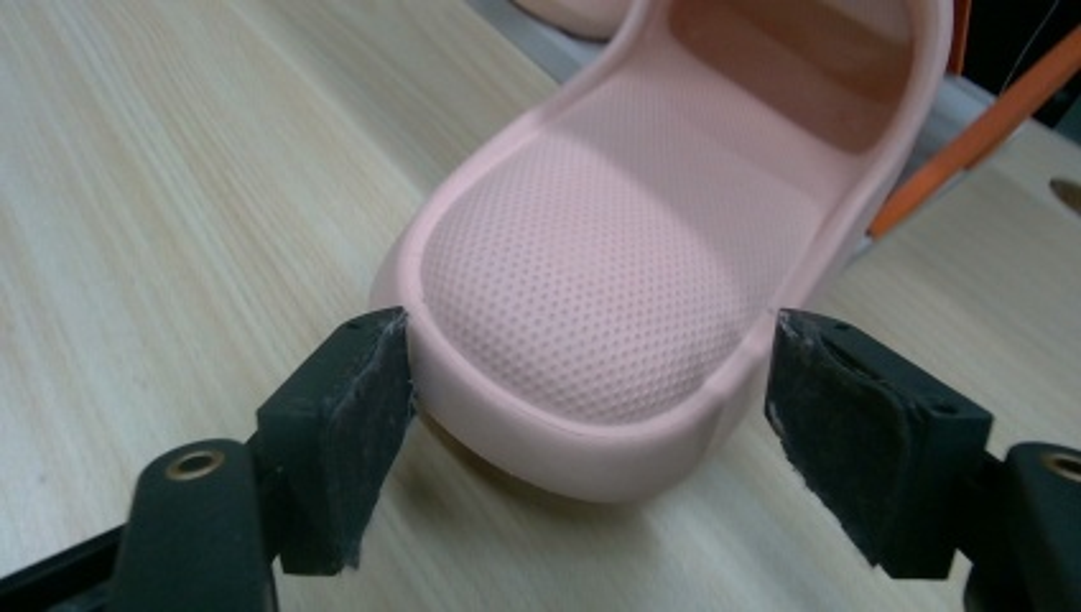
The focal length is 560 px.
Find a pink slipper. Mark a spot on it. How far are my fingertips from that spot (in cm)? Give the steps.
Where the fingertips would meet: at (583, 337), depth ≈ 11.2 cm
Pink slipper: at (653, 215), depth ≈ 12.2 cm
Ahead = object depth - fingertip depth = 12.2 - 11.2 = 1.0 cm
Right of the fingertips ≈ 1.6 cm
Down from the fingertips ≈ -2.6 cm
Total distance = √(ahead² + right² + down²) = √(1.0² + 1.6² + (-2.6)²) = 3.2 cm
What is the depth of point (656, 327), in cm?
9.9
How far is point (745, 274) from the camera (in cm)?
11.6
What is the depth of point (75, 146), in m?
0.141
